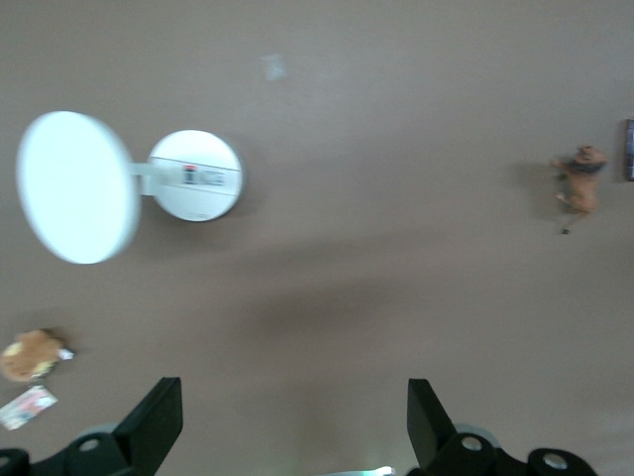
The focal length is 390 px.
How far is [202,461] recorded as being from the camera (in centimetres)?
63.1

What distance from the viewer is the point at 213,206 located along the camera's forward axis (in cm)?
51.0

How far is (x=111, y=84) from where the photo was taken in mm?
501

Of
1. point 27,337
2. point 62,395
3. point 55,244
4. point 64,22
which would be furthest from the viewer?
point 62,395

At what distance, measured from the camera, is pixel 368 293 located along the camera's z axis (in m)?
0.575

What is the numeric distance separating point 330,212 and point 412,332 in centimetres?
22.6

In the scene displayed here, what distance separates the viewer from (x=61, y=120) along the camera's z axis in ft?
0.931

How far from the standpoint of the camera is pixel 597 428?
0.640m

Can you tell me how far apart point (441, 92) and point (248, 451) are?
2.054ft

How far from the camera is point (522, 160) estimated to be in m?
0.539

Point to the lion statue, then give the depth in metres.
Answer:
[580,180], 0.504 metres

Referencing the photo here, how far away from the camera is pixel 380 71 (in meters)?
0.508

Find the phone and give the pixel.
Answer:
[630,149]

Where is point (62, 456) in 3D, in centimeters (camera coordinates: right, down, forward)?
(-6.8, 5.7, 10.1)

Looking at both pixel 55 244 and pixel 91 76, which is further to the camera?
pixel 91 76

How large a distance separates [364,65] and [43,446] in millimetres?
763

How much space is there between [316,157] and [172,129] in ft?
0.647

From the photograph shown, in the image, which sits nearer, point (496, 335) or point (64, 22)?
point (64, 22)

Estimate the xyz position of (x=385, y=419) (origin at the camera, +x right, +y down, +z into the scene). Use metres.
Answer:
(0.107, 0.290, 0.623)
